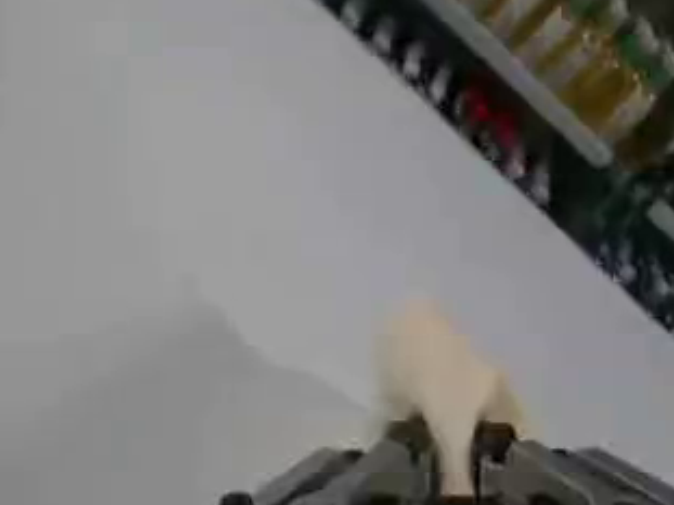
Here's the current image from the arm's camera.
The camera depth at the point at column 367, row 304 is 0.37 meters.
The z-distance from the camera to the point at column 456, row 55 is 1.51 meters.
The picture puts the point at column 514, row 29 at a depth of 1.29 meters.
